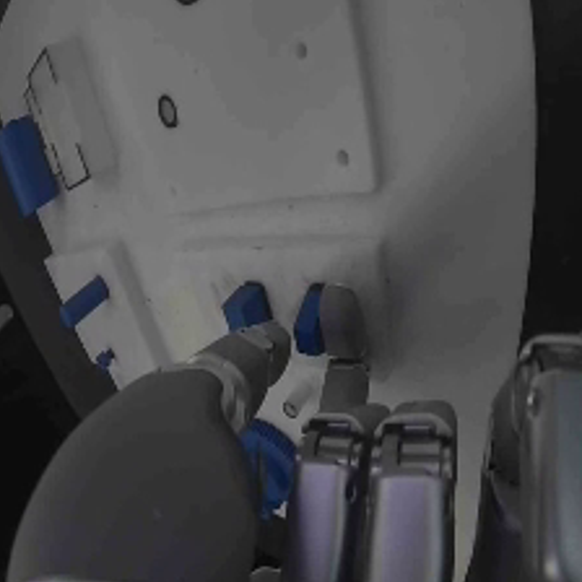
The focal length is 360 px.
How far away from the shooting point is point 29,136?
0.21m

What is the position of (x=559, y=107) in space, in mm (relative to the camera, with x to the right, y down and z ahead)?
(70, -42, 75)

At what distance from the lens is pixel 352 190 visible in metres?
0.11

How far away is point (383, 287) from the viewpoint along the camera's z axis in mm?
124

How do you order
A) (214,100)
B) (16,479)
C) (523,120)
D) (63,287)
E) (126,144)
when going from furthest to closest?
(16,479) → (63,287) → (126,144) → (214,100) → (523,120)

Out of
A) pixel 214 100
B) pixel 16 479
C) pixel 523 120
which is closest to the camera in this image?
pixel 523 120

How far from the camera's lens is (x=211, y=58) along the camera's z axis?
0.12 metres

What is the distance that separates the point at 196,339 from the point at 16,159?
0.584 ft

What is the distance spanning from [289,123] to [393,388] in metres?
0.10

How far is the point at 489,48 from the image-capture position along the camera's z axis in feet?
0.26

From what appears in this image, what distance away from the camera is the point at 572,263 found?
8.7cm

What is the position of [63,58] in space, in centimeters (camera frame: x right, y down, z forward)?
(-12.1, -10.8, 15.7)

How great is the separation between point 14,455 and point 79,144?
1152 mm

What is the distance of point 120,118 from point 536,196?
0.616 ft

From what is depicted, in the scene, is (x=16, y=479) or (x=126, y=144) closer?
(x=126, y=144)

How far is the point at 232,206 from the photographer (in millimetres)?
155

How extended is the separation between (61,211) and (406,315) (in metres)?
0.28

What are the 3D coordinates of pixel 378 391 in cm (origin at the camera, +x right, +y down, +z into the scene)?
(3.9, 3.5, 15.2)

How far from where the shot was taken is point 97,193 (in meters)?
0.21

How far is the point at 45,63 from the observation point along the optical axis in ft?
0.52

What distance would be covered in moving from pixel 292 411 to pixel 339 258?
76 mm

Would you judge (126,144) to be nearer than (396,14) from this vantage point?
No

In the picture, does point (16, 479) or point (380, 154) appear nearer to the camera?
point (380, 154)
